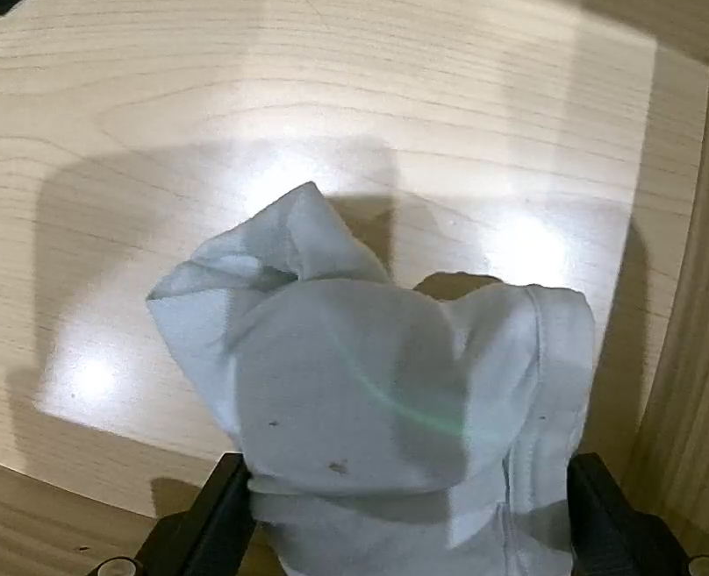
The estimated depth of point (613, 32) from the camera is 122 mm.
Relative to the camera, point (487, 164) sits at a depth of 127 mm.
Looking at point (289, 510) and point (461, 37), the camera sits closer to point (289, 510).
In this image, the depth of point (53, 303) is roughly 133 mm.
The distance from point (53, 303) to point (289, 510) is 87 mm.
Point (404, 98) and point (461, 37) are 22 mm apart.
